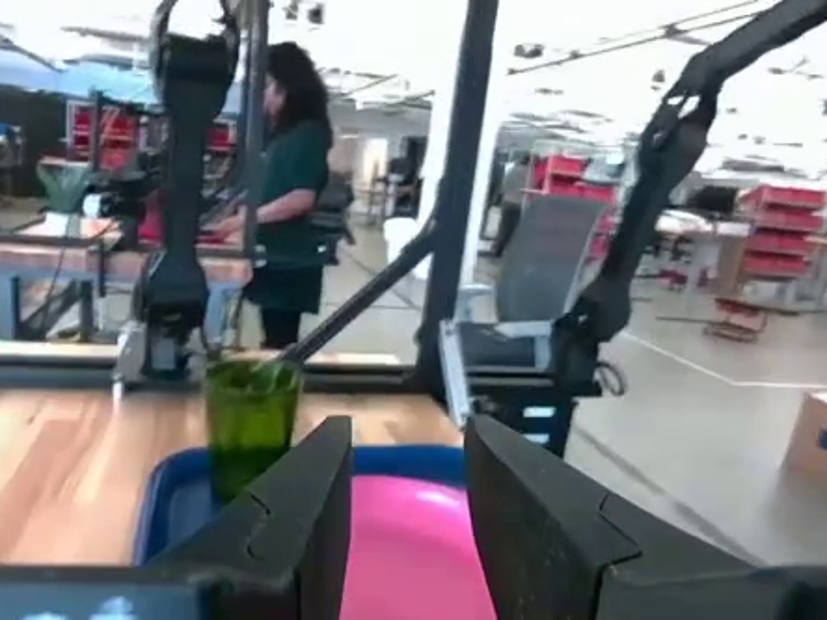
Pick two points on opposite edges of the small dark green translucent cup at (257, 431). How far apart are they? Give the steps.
True size ≈ 7.2 cm
Edges: (207, 431), (291, 431)
Size in the image = 291 - 207 = 84 px
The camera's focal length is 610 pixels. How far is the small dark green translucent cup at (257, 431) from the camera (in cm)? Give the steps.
Distance from the camera = focal length × true size / size in the image = 610 × 7.2 / 84 = 52.3 cm
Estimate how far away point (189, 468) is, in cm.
57.1
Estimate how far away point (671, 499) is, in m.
2.320
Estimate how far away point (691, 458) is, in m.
2.698
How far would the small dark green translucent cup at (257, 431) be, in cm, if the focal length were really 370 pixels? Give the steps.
Distance from the camera = focal length × true size / size in the image = 370 × 7.2 / 84 = 31.7 cm
